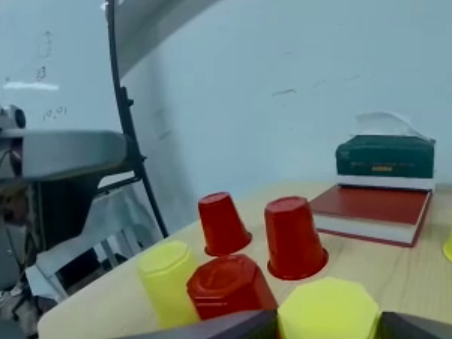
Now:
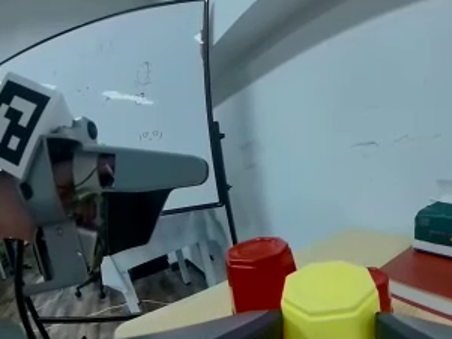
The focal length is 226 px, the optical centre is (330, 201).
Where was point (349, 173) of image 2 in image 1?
[269, 125]
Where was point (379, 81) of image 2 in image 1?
[294, 27]
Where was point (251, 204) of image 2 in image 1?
[171, 177]
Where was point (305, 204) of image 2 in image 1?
[228, 166]
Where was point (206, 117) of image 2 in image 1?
[112, 84]
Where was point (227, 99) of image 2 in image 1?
[137, 63]
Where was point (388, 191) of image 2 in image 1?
[310, 138]
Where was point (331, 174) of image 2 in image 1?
[251, 129]
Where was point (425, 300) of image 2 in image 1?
[355, 229]
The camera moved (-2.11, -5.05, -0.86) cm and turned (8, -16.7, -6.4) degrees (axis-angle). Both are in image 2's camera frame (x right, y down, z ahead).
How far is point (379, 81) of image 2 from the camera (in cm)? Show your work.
Match in image 1: (294, 27)
Lens distortion: too large to triangulate
Depth ~ 53.6 cm
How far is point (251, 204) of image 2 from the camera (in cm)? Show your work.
Match in image 1: (171, 177)
Lens distortion: too large to triangulate
Depth ~ 104.8 cm
